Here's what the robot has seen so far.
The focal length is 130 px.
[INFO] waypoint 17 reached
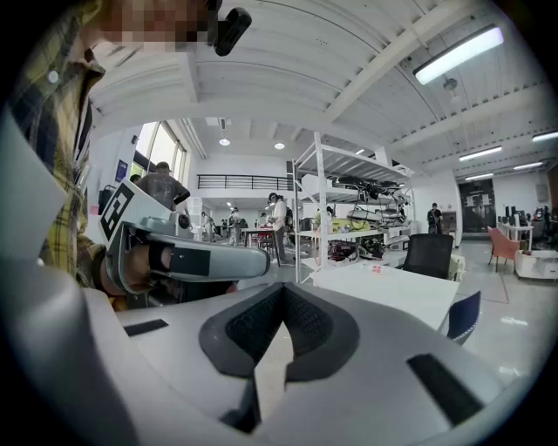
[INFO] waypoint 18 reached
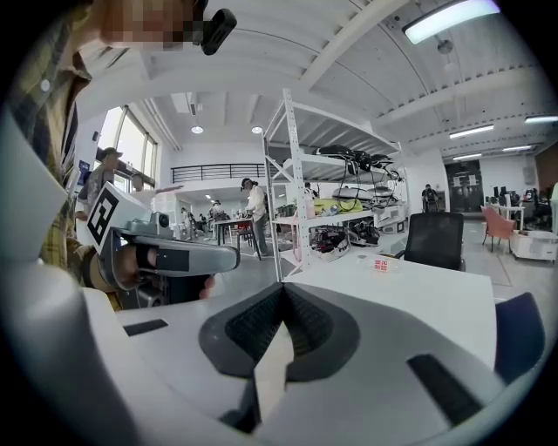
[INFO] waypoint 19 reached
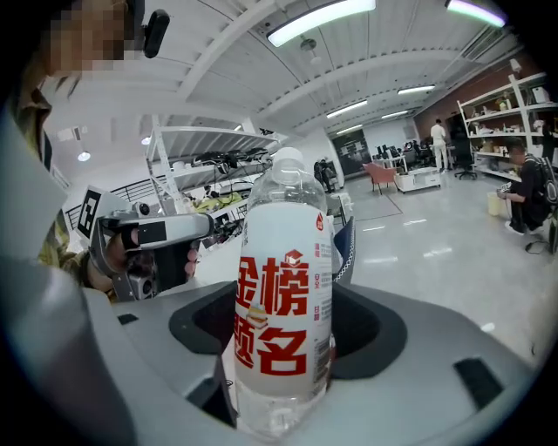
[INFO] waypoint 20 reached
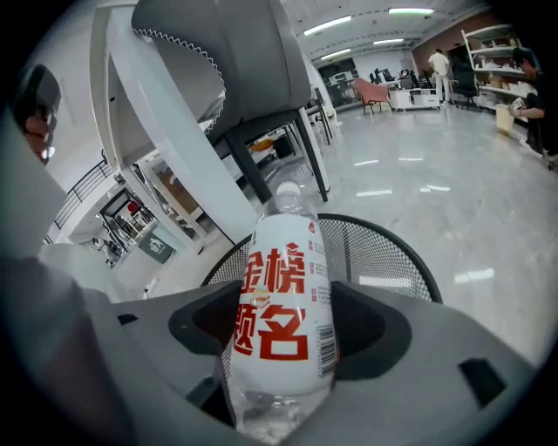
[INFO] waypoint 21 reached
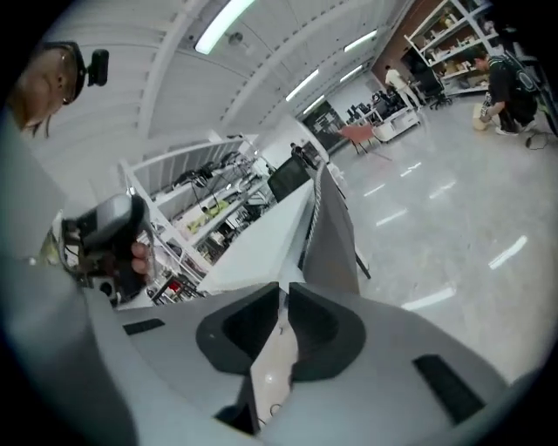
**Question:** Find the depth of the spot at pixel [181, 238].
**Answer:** 0.87 meters

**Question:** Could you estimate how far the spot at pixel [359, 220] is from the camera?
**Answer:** 1.33 meters

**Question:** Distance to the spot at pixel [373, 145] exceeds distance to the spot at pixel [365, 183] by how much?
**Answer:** 1.13 meters

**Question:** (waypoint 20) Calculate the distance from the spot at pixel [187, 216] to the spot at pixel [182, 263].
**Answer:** 0.35 meters

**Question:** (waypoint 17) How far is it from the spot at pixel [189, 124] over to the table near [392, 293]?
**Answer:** 6.81 meters

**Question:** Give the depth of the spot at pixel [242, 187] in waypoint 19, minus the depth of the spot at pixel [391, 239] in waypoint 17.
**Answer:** -0.33 meters

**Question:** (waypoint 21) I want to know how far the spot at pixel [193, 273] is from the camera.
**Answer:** 1.26 meters

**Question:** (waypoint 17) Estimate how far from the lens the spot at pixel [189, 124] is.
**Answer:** 3.86 meters

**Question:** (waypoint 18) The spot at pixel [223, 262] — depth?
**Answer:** 0.12 meters

